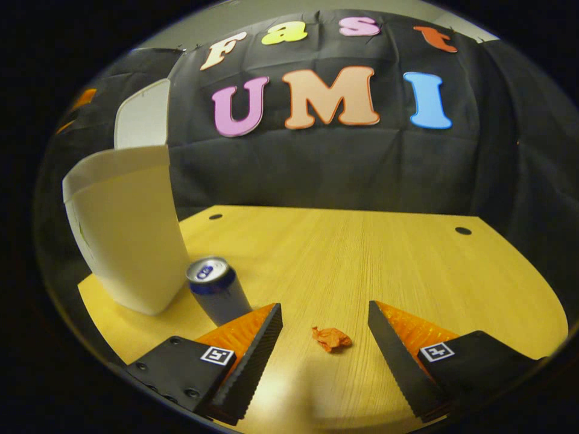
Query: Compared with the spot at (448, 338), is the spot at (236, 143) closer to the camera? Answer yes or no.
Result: No
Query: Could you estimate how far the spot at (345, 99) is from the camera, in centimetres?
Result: 70.4 cm
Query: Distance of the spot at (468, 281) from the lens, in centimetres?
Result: 25.4 cm
